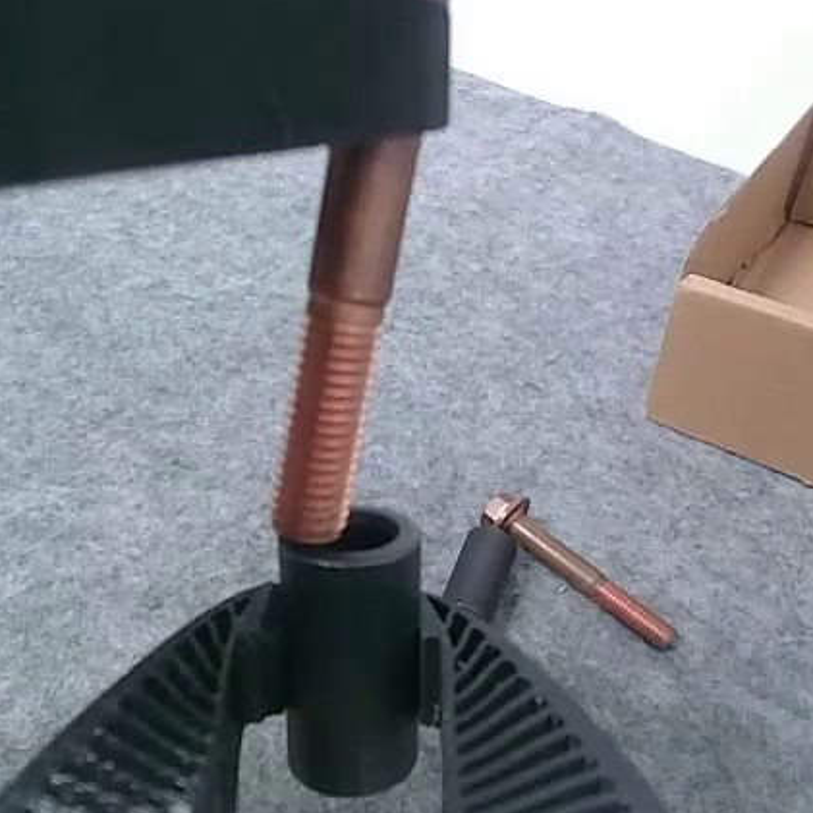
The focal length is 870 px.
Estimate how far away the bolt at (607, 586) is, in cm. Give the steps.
Real span ≈ 7.5 cm
Endpoints: (491, 500), (677, 638)
Span in pixels = sqrt((677 - 491)^2 + (638 - 500)^2) = 232 px
Distance from the camera = focal length * real span / span in pixels = 870 * 7.5 / 232 = 28.1 cm
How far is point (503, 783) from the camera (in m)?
0.09
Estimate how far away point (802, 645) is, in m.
0.28
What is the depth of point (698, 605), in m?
0.29
